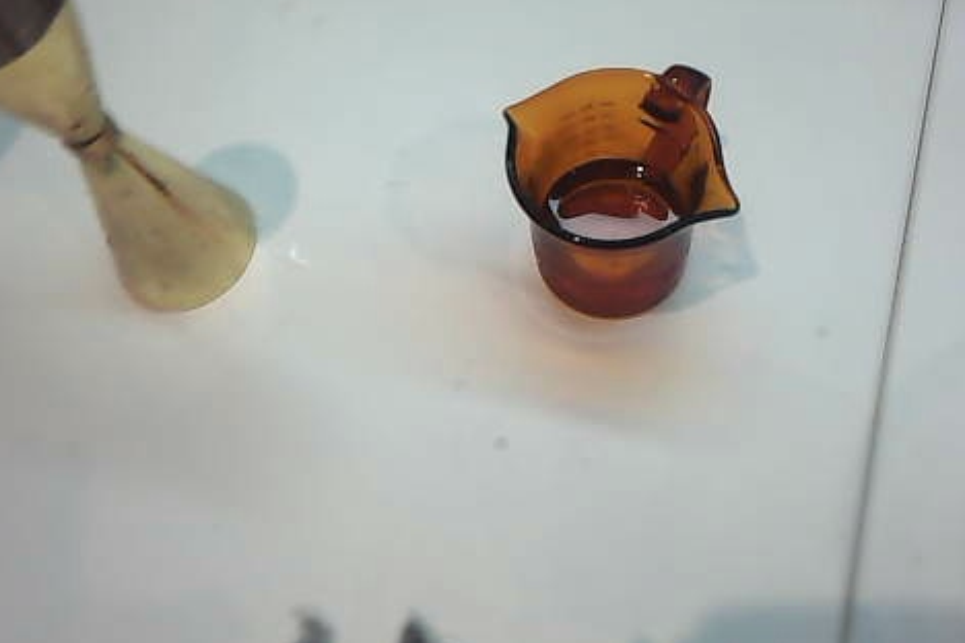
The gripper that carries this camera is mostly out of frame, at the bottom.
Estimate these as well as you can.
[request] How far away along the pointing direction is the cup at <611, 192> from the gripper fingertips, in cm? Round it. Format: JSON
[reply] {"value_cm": 22}
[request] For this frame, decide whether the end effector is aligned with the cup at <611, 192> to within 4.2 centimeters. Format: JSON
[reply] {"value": false}
